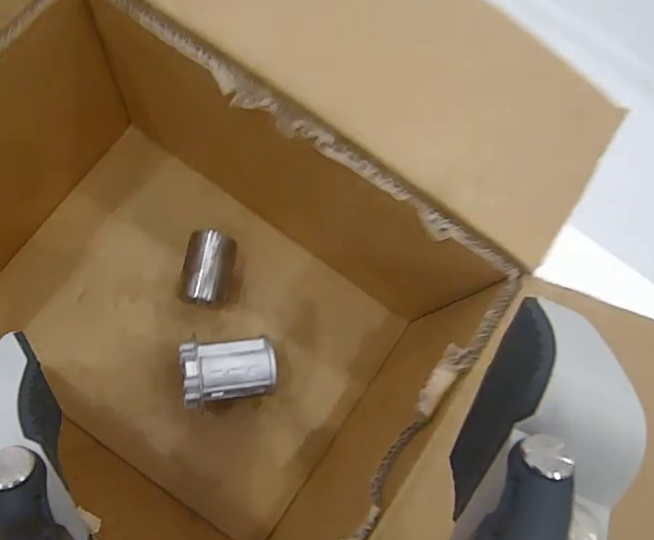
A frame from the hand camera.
### What's nearer the camera in this picture, the smooth metal cylinder at 208,267 or the surface at 534,7?
the smooth metal cylinder at 208,267

### What's nearer the camera in this picture, the surface at 95,180 or the surface at 529,495?
the surface at 529,495

### What's nearer the camera in this picture, the surface at 410,153 or the surface at 215,393?
the surface at 410,153

### What's nearer the camera in this picture, the surface at 427,209 or the surface at 504,376?
the surface at 504,376

